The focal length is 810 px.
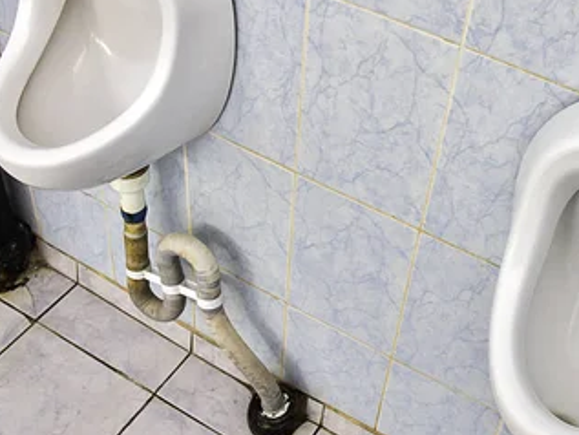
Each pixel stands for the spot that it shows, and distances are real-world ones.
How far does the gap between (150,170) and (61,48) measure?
31 centimetres

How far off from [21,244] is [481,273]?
3.80 ft

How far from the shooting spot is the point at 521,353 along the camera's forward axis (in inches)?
39.2

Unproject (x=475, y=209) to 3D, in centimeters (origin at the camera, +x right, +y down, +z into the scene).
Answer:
(27, -1, 116)

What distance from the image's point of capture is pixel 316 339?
5.24 feet

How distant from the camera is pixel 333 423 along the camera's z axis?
173cm

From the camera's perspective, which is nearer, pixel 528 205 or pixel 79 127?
pixel 528 205

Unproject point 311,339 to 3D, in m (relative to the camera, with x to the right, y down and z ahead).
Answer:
(0.04, 0.24, 1.61)

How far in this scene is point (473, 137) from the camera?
1.09 m

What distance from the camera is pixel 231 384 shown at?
5.94ft

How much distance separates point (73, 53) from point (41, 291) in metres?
0.79

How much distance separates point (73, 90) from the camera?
53.8 inches

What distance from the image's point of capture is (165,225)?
1658 millimetres

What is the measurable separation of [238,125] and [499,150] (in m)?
0.46

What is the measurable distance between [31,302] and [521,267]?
132 centimetres

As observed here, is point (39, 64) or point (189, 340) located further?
point (189, 340)

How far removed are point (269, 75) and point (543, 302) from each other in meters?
0.52

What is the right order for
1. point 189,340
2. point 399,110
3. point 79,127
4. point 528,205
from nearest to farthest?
point 528,205 < point 399,110 < point 79,127 < point 189,340

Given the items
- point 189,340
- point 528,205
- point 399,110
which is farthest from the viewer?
point 189,340

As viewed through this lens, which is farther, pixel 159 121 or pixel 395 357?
pixel 395 357

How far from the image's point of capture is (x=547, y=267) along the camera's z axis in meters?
1.06

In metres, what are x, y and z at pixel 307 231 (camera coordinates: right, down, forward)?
(0.03, 0.02, 1.41)

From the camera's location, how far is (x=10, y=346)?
1.87 metres
